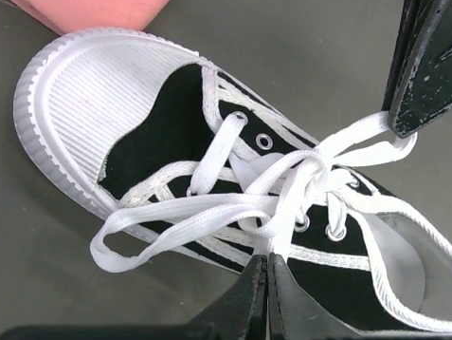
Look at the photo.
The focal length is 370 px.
Input: Which side of the image centre is crowded by the shoe, left or right?
Output: left
Input: Would a small leftward shift of the gripper, as seen by the wrist camera, take it away from or toward the shoe?
Output: toward
